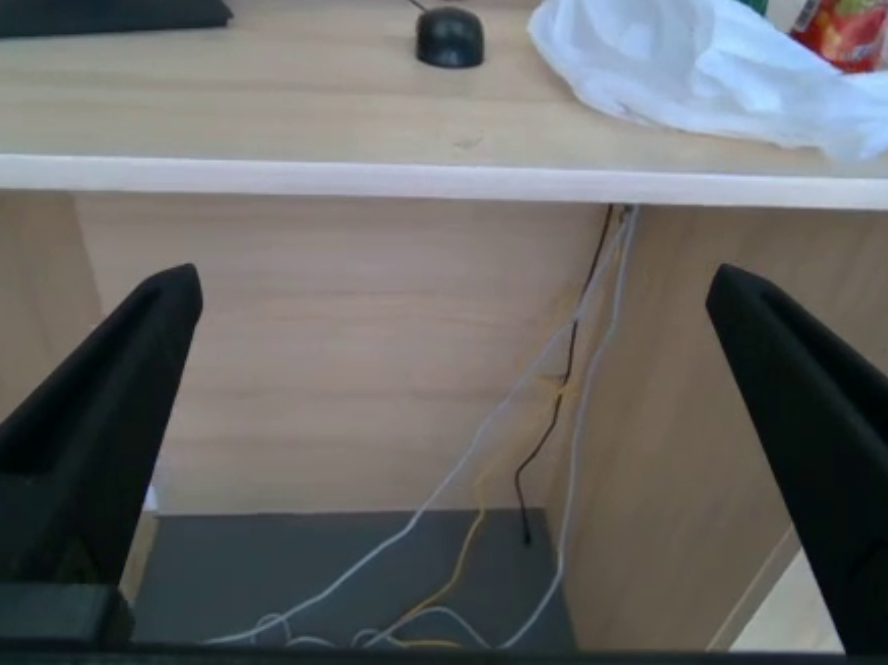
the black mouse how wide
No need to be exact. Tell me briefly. My estimate is 2 inches.
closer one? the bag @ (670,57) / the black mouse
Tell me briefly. The bag is in front.
